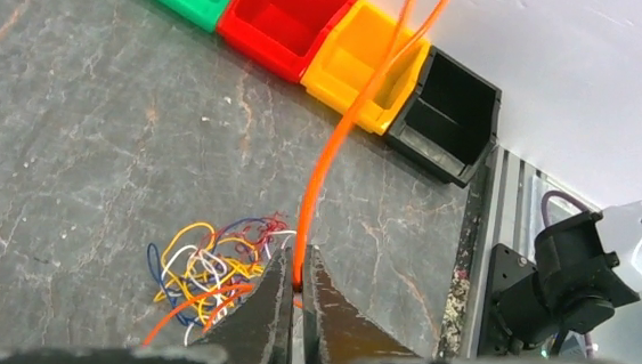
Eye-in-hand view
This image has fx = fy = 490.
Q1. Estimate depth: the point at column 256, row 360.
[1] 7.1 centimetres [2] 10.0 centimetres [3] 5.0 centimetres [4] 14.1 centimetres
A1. 1

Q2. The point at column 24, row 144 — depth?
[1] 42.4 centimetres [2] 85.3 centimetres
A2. 1

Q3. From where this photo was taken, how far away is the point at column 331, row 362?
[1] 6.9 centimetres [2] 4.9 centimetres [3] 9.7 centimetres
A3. 1

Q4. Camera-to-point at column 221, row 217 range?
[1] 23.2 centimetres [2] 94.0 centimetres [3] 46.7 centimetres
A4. 3

